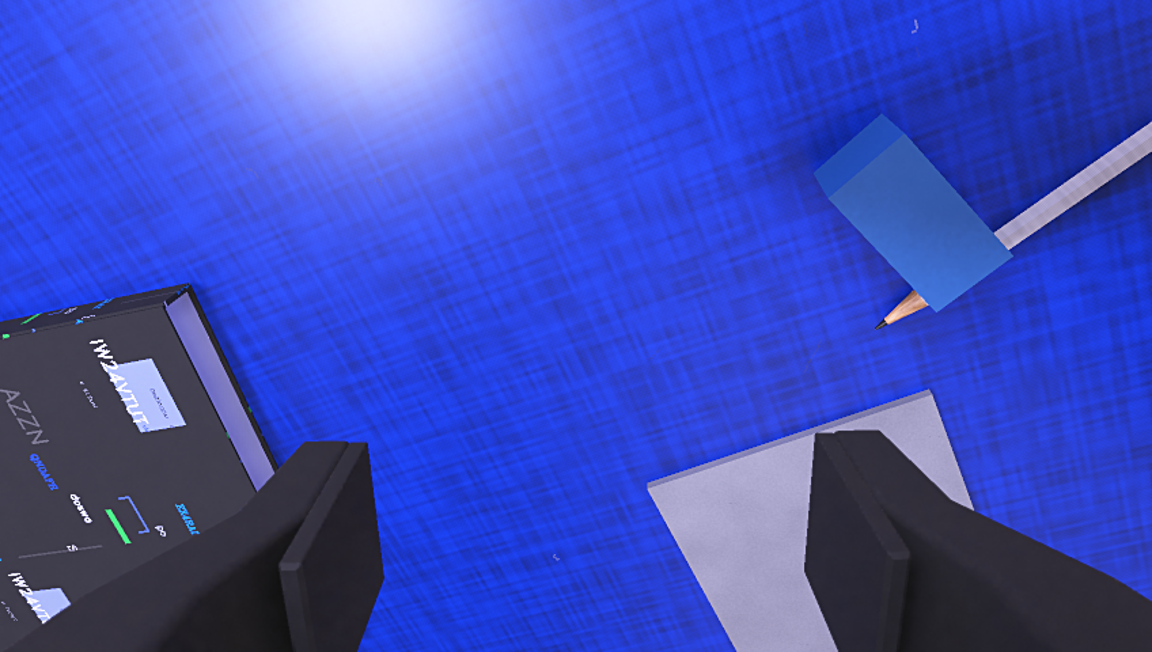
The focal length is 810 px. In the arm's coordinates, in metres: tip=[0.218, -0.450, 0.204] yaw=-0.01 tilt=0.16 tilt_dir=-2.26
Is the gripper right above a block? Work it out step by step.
Block: pixel (910, 213)
Spot straight below the gripper: (636, 174)
Error right in the picture ~ 0.075 m
Error up in the picture ~ -0.003 m
Picture right, in the arm's axes = (cos(yaw), sin(yaw)) = (cos(-0.01), sin(-0.01)) = (1.000, -0.010)
Picture up, in the arm's axes = (-sin(yaw), cos(yaw)) = (0.010, 1.000)
Move = error right * picture right + error up * picture up = 0.075 * (1.000, -0.010) + (-0.003) * (0.010, 1.000) = (0.075, -0.004) m
Target = tip + move = (0.218, -0.450) + (0.075, -0.004) = (0.293, -0.454) m
Distance to move = sqrt(0.075**2 + (-0.004)**2) = 0.075 m
Lined up (within 0.02 m)? 0.075 >= 0.02, so no
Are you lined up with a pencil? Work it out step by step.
Pencil: pixel (1053, 204)
Spot straight below the gripper: (636, 174)
Error right in the picture ~ 0.120 m
Error up in the picture ~ -0.007 m
Picture right, in the arm's axes = (cos(yaw), sin(yaw)) = (cos(-0.01), sin(-0.01)) = (1.000, -0.010)
Picture up, in the arm's axes = (-sin(yaw), cos(yaw)) = (0.010, 1.000)
Move = error right * picture right + error up * picture up = 0.120 * (1.000, -0.010) + (-0.007) * (0.010, 1.000) = (0.120, -0.008) m
Target = tip + move = (0.218, -0.450) + (0.120, -0.008) = (0.338, -0.458) m
Distance to move = sqrt(0.120**2 + (-0.008)**2) = 0.120 m
Lined up (within 0.02 m)? 0.120 >= 0.02, so no
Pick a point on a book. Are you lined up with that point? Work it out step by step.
Book: pixel (113, 446)
Spot straight below the gripper: (636, 174)
Error right in the picture ~ -0.190 m
Error up in the picture ~ -0.097 m
Picture right, in the arm's axes = (cos(yaw), sin(yaw)) = (cos(-0.01), sin(-0.01)) = (1.000, -0.010)
Picture up, in the arm's axes = (-sin(yaw), cos(yaw)) = (0.010, 1.000)
Move = error right * picture right + error up * picture up = -0.190 * (1.000, -0.010) + (-0.097) * (0.010, 1.000) = (-0.191, -0.095) m
Target = tip + move = (0.218, -0.450) + (-0.191, -0.095) = (0.027, -0.545) m
Distance to move = sqrt((-0.191)**2 + (-0.095)**2) = 0.213 m
Lined up (within 0.02 m)? 0.213 >= 0.02, so no
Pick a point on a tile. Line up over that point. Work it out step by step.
Tile: pixel (765, 522)
Spot straight below the gripper: (636, 174)
Error right in the picture ~ 0.048 m
Error up in the picture ~ -0.130 m
Picture right, in the arm's axes = (cos(yaw), sin(yaw)) = (cos(-0.01), sin(-0.01)) = (1.000, -0.010)
Picture up, in the arm's axes = (-sin(yaw), cos(yaw)) = (0.010, 1.000)
Move = error right * picture right + error up * picture up = 0.048 * (1.000, -0.010) + (-0.130) * (0.010, 1.000) = (0.047, -0.130) m
Target = tip + move = (0.218, -0.450) + (0.047, -0.130) = (0.265, -0.580) m
Distance to move = sqrt(0.047**2 + (-0.130)**2) = 0.138 m
Already lined up (within 0.02 m)? 0.138 >= 0.02, so no
